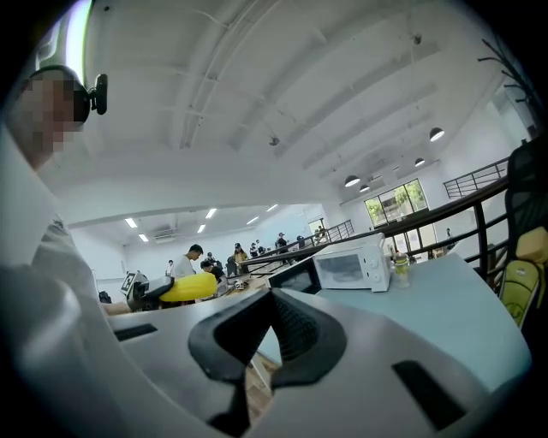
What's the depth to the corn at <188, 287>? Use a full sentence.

Relative to the camera, the corn at <188, 287> sits at a depth of 20.8 centimetres.

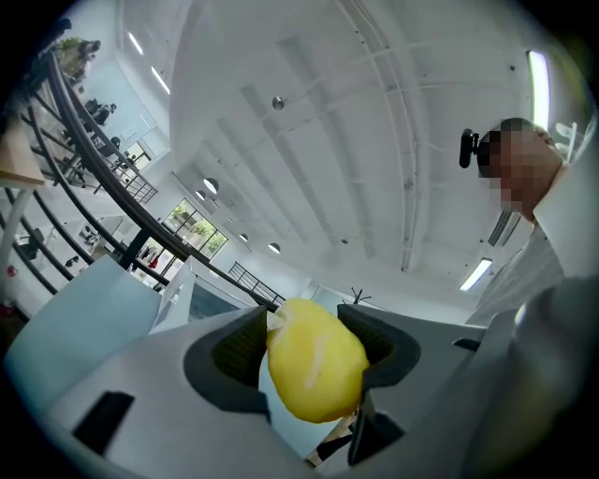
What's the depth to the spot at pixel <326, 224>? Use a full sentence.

Relative to the camera, the spot at pixel <326, 224> sits at a depth of 446.2 centimetres.

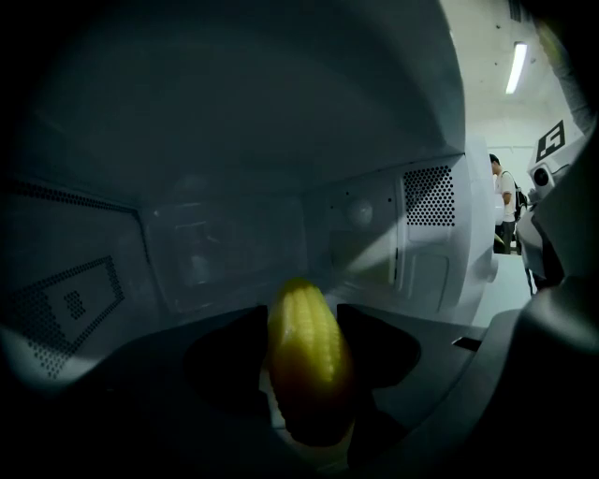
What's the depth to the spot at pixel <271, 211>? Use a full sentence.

Relative to the camera, the spot at pixel <271, 211> sits at a depth of 25.2 centimetres.

